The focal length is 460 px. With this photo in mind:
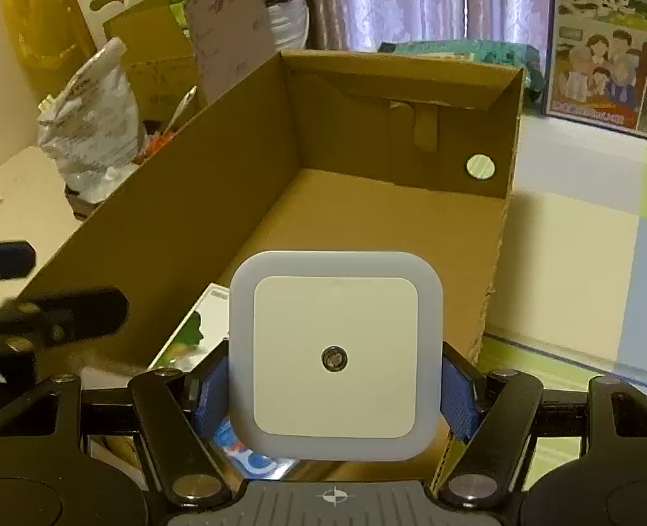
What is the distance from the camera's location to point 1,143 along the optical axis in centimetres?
123.8

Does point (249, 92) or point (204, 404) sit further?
point (249, 92)

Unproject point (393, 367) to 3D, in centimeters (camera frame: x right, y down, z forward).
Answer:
(1.8, 2.7, 12.0)

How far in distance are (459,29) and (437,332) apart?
1.505 m

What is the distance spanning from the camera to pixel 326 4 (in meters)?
1.407

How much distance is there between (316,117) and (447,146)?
0.401 ft

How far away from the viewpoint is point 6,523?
0.043 m

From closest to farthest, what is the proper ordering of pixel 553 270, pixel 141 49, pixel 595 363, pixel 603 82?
pixel 595 363
pixel 553 270
pixel 603 82
pixel 141 49

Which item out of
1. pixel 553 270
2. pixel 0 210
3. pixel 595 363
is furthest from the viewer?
pixel 0 210

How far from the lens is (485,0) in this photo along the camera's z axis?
3.969 feet

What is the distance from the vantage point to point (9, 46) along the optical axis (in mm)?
1123

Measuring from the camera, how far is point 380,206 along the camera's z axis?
0.410 meters

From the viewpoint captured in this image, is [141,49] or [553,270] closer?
[553,270]

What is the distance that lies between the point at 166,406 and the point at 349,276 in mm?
60

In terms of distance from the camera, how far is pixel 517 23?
1.212 m

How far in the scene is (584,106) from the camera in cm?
45.1

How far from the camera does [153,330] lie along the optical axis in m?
0.312

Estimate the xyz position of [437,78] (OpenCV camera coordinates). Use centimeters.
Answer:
(8.8, -14.1, 33.5)

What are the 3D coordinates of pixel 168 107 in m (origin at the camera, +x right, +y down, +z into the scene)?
(-0.383, -0.377, 1.071)

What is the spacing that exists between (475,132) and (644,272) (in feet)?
0.602

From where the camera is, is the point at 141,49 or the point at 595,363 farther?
the point at 141,49

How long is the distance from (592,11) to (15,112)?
157.0 centimetres

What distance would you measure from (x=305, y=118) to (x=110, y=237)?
0.228 metres
